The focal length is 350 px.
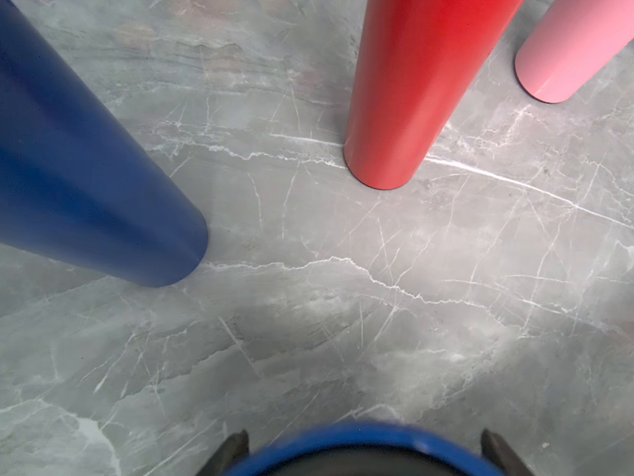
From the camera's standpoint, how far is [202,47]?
0.30 meters

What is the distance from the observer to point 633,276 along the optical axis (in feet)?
0.83

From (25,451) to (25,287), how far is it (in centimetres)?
9.4

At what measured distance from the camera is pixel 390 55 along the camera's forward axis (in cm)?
15.5

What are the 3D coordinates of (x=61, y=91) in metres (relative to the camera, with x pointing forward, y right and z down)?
(0.119, -0.074, -0.040)

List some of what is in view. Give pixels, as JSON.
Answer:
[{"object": "blue thermos", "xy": [363, 439]}]

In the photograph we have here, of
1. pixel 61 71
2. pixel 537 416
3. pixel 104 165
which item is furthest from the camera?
pixel 537 416

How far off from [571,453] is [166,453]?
0.925ft

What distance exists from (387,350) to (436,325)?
4.1 cm

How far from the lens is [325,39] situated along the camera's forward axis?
0.30 m

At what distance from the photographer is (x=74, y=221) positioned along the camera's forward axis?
142mm

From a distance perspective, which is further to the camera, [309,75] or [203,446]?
[309,75]

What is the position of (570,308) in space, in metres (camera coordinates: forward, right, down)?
(0.246, 0.204, 0.053)

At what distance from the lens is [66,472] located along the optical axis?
22.8 centimetres

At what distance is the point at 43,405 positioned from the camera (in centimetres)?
23.7

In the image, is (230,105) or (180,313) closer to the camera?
(180,313)

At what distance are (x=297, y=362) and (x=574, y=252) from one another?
0.24 metres

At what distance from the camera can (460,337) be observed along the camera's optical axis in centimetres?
24.2
